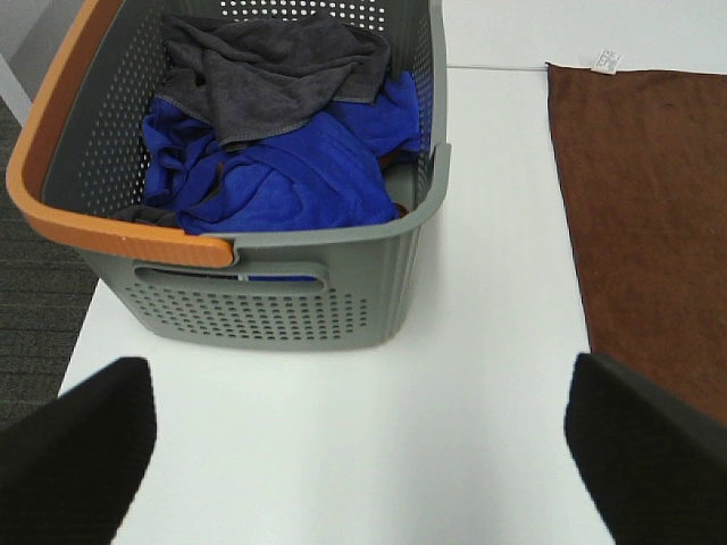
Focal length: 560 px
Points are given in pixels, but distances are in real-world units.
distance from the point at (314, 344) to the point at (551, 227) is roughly 25.9 centimetres
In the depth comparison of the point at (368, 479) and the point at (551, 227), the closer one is the point at (368, 479).
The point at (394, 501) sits 41.0 centimetres from the camera.
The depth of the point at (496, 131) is 61.7 centimetres.
